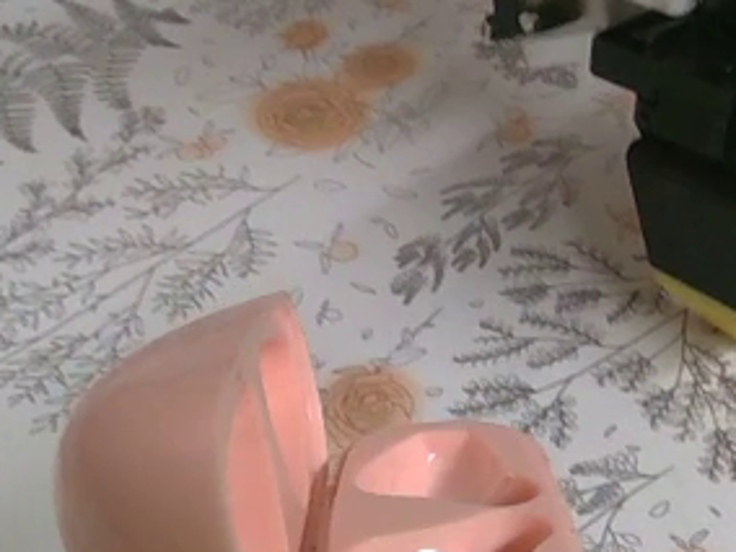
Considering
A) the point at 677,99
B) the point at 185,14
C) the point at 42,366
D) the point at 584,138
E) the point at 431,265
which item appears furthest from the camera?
the point at 185,14

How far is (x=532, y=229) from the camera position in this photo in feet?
1.112

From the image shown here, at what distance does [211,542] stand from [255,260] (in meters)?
0.272

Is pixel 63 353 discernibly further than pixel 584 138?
No

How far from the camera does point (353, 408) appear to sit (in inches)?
11.32

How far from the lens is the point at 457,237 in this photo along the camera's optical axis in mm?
338

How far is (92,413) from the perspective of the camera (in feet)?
0.235

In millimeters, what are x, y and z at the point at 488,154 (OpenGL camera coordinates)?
(45, 44, -369)

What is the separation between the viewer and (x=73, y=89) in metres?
0.403

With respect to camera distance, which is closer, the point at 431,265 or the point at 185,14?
the point at 431,265

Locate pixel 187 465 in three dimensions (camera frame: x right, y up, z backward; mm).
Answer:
(-11, -12, -63)

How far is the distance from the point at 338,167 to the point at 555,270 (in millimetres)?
90

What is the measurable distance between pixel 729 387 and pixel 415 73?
0.186 meters

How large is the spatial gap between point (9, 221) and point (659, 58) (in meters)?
0.223

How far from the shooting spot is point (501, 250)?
1.092 ft

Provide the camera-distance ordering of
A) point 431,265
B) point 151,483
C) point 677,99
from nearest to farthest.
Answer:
1. point 151,483
2. point 677,99
3. point 431,265

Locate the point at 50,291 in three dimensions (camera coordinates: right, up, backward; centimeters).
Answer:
(-9.9, -0.5, -32.4)

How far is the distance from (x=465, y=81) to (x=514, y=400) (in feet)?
0.528

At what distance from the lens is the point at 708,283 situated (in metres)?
0.266

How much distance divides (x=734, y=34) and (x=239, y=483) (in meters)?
0.210

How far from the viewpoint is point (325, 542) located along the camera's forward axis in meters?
0.076

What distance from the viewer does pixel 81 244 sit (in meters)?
0.339

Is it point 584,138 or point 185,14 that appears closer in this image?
point 584,138
